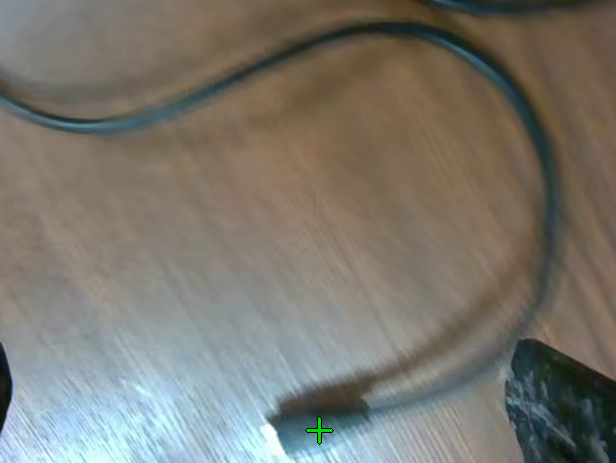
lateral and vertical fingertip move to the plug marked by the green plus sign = Right 25mm, then down 118mm.
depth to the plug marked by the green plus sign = 218mm.
